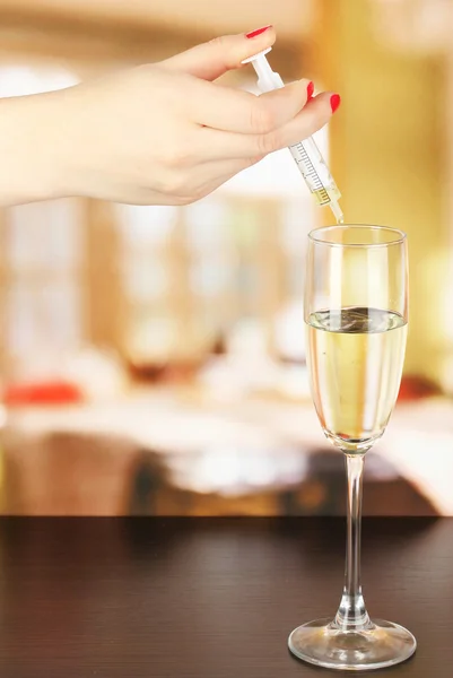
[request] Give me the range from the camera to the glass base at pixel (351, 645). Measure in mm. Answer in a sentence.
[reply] The depth of the glass base at pixel (351, 645) is 934 mm.
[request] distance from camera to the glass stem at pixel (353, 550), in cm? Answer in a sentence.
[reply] Looking through the camera, the glass stem at pixel (353, 550) is about 94.8 cm away.
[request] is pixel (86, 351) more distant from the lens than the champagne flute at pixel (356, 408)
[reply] yes
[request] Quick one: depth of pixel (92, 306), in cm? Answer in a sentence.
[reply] The range from the camera to pixel (92, 306) is 110.4 cm.
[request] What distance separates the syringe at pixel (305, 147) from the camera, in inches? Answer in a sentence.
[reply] The depth of the syringe at pixel (305, 147) is 38.4 in.
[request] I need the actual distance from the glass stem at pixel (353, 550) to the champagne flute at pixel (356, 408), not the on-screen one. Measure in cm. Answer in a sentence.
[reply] The actual distance between the glass stem at pixel (353, 550) and the champagne flute at pixel (356, 408) is close to 8.3 cm.
